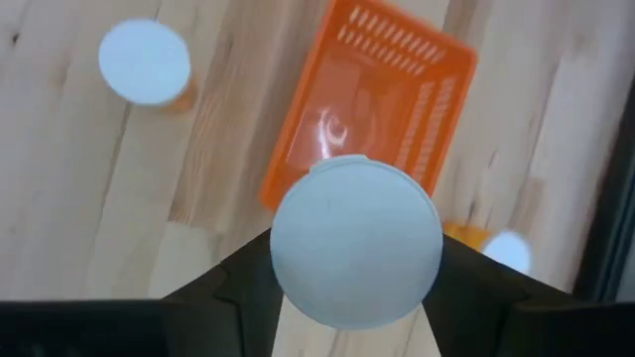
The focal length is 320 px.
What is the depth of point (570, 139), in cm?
32.2
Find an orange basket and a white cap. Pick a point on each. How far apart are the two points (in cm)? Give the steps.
Orange basket: at (382, 90), depth ~ 27.0 cm
White cap: at (358, 232), depth ~ 8.2 cm
Difference across the image ~ 9.9 cm
Depth difference = 27.0 - 8.2 = 18.8 cm
Straight-line distance = sqrt(difference across the image**2 + depth difference**2) = sqrt(9.9**2 + 18.8**2) = 21.2 cm
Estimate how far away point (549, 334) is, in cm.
4.9
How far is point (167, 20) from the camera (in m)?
0.23
